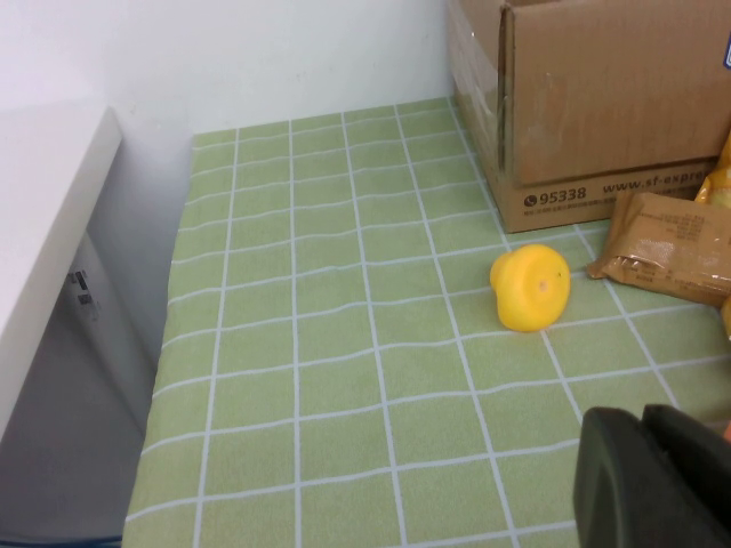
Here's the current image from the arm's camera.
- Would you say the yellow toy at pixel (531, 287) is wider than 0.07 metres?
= nope
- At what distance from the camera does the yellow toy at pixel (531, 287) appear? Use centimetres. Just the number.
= 37
